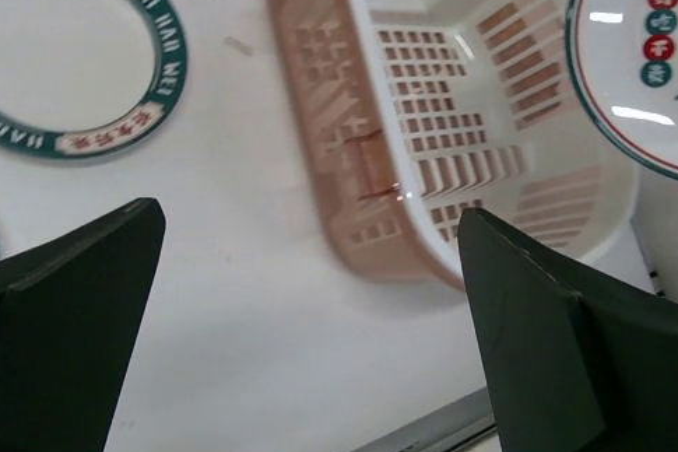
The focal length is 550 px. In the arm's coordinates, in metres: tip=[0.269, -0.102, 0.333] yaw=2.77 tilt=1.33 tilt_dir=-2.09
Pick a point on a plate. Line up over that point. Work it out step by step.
Plate: at (673, 6)
Going straight down, the gripper lands at: (97, 319)
Error right in the image ~ 0.262 m
Error up in the image ~ 0.182 m
Image right, in the arm's axes = (cos(yaw), sin(yaw)) = (cos(2.77), sin(2.77)) = (-0.932, 0.363)
Image up, in the arm's axes = (-sin(yaw), cos(yaw)) = (-0.363, -0.932)
Move = error right * image right + error up * image up = 0.262 * (-0.932, 0.363) + 0.182 * (-0.363, -0.932) = (-0.310, -0.075) m
Target = tip + move = (0.269, -0.102) + (-0.310, -0.075) = (-0.041, -0.177) m
Distance to move = sqrt((-0.310)**2 + (-0.075)**2) = 0.319 m
Lined up before the move (within 0.02 m)? 0.319 >= 0.02, so no
